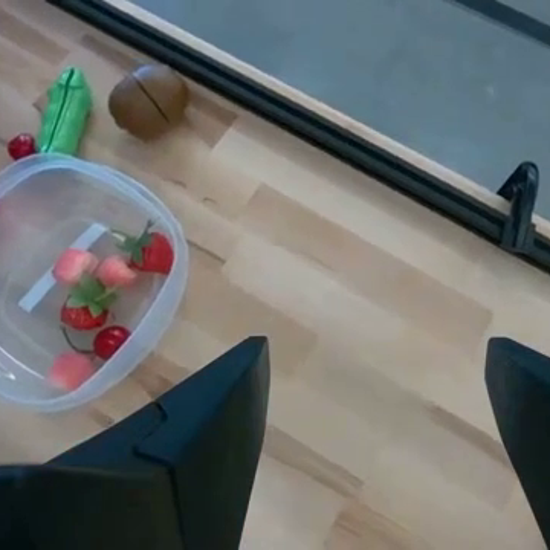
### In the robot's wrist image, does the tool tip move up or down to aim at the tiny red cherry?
up

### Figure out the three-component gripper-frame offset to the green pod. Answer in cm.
left: 24.3, up: 4.1, forward: 33.6

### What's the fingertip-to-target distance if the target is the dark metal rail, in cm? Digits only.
31.8

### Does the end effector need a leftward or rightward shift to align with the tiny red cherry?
left

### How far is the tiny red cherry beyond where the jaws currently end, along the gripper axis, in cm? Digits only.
32.0

